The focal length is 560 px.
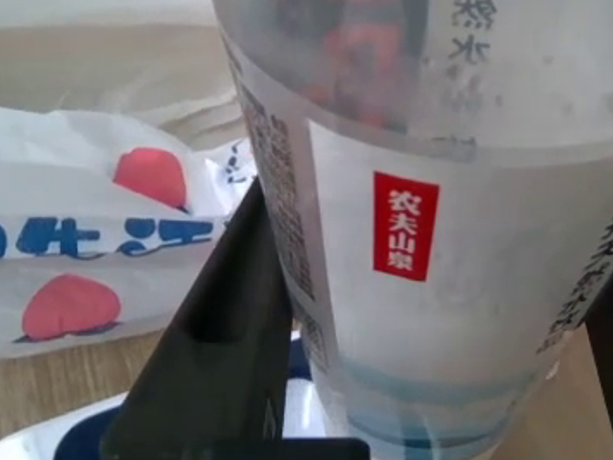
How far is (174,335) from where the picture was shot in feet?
0.27

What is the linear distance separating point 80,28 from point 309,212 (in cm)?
22.4

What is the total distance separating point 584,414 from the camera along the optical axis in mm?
336

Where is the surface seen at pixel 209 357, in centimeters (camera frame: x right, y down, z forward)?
(-1.2, 1.7, 7.7)

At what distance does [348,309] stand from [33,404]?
0.16 metres

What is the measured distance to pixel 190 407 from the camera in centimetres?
7.2

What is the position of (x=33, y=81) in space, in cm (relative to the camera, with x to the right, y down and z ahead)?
(-11.9, -6.6, 26.0)

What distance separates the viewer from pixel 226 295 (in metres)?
0.09

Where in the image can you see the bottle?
(520,286)

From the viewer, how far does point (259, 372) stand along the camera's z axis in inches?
3.11

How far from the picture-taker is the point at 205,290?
0.09 m

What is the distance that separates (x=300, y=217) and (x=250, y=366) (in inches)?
0.84

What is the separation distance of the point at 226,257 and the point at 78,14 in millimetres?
201

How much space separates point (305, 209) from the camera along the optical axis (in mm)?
68

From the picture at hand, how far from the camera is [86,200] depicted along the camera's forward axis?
0.15 m

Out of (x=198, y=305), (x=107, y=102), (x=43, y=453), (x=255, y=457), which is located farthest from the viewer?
(x=107, y=102)

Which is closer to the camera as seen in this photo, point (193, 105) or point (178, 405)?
point (178, 405)

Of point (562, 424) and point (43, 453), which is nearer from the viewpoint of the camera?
point (43, 453)
